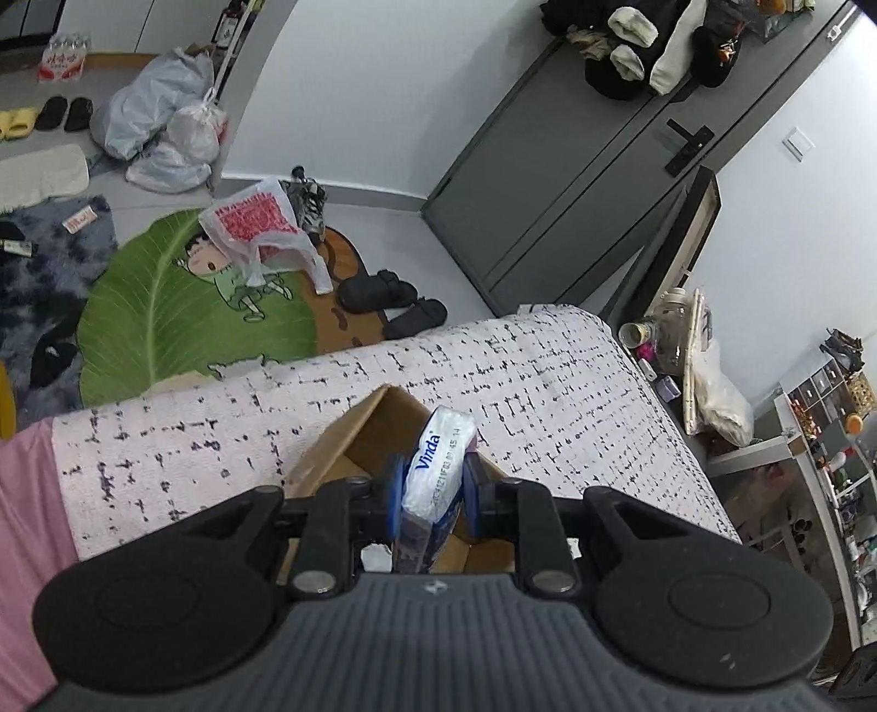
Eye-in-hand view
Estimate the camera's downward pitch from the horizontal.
around 38°
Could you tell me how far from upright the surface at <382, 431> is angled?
around 5°
